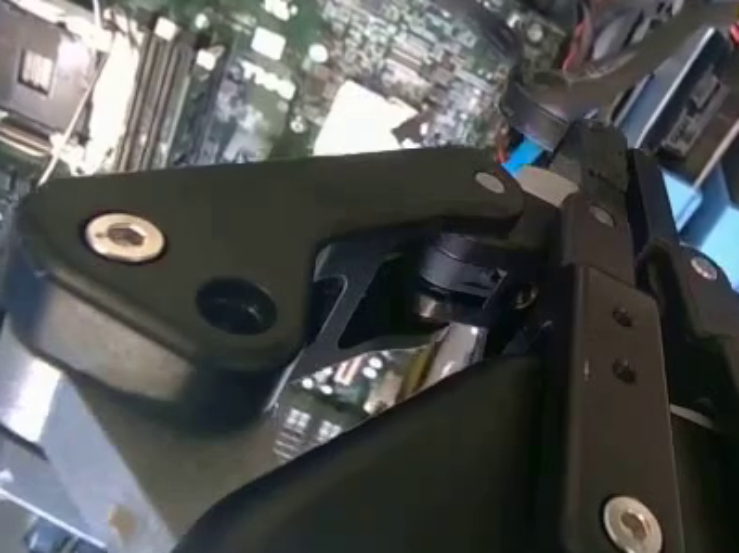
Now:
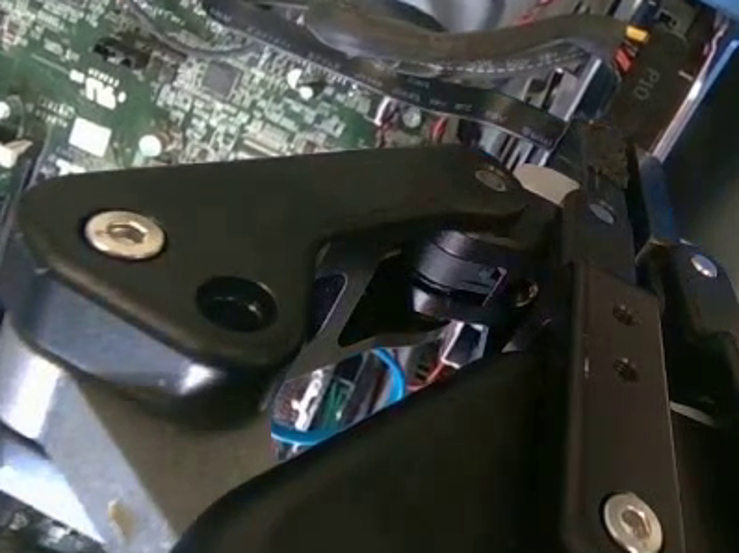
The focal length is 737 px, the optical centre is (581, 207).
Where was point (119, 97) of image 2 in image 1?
[292, 10]
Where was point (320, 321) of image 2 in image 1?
on the gripper
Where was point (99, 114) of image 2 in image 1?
[276, 24]
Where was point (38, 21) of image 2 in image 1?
out of view
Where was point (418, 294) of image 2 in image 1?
on the gripper
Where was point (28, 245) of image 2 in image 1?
on the gripper
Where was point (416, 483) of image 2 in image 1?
on the gripper
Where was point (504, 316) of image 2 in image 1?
on the gripper
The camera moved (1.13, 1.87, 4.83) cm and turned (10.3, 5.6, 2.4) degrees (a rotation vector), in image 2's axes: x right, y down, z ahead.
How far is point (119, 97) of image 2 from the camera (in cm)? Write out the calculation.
In image 1: (292, 10)
Lens distortion: small
With the camera's turn undone = (292, 10) rotated by (-10.3, -5.6, -2.4) degrees = (210, 155)
Parallax in x = 210 - 119 = 91 px
Pixels from centre = 210 - 581 = -371 px
Depth = (focal length × move right - pixels from centre × move ahead) / parallax = (737 × 1.13 - (-371) × 4.83) / 91 = (832.81 - (-1791.93)) / 91 = 2624.74 / 91 = 28.8 cm
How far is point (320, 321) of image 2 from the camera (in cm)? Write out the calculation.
In image 1: it moves with the camera, so can't triangulate
Estimated depth ≈ 9.3 cm
